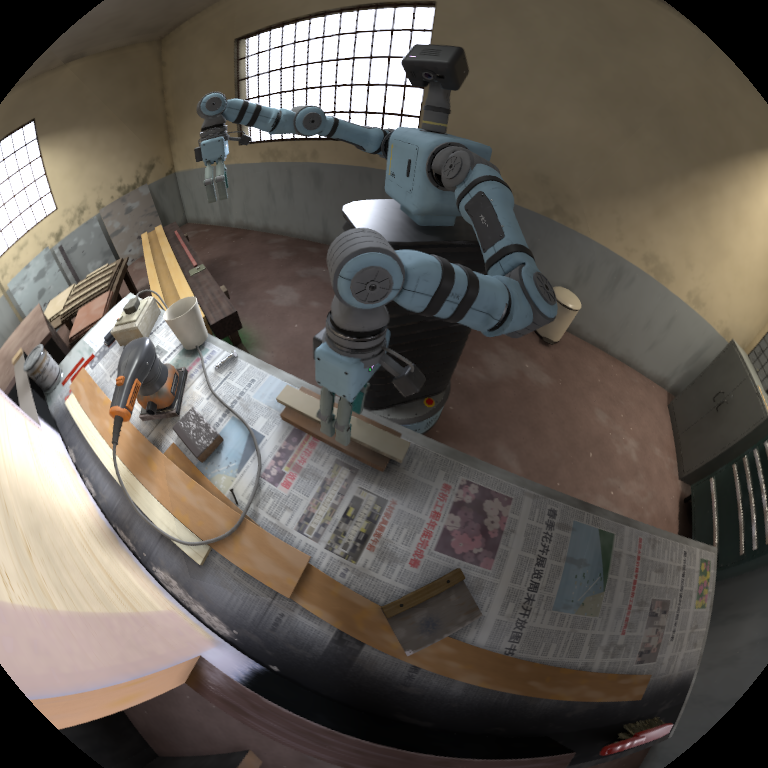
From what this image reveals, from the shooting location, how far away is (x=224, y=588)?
302 mm

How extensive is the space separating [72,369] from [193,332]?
512mm

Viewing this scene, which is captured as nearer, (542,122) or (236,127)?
(542,122)

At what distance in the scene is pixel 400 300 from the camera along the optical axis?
0.823ft

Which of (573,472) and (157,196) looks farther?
(157,196)

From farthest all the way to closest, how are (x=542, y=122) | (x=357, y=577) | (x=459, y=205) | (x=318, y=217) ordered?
(x=318, y=217)
(x=542, y=122)
(x=459, y=205)
(x=357, y=577)

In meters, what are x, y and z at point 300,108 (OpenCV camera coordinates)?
(-0.194, -0.640, 0.425)

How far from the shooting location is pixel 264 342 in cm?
165.1

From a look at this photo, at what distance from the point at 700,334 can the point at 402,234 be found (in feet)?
8.54

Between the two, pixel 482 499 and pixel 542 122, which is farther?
pixel 542 122

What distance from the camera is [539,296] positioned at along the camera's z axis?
0.31m

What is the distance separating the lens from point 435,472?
0.45 meters

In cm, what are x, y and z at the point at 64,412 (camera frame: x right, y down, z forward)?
(-83.8, 7.5, 40.8)

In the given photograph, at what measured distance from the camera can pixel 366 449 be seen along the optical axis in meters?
0.45

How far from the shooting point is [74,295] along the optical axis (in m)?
1.29

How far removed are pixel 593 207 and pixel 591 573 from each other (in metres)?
1.99

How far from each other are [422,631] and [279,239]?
3.04 metres

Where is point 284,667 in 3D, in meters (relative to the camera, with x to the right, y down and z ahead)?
(-0.140, 0.399, 0.243)

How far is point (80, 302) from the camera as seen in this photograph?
1.22m

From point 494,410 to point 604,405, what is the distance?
3.078 feet

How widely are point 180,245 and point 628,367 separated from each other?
3.61 metres

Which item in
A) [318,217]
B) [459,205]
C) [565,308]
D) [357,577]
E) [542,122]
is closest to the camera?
[357,577]

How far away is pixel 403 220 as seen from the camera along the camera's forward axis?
0.66 metres
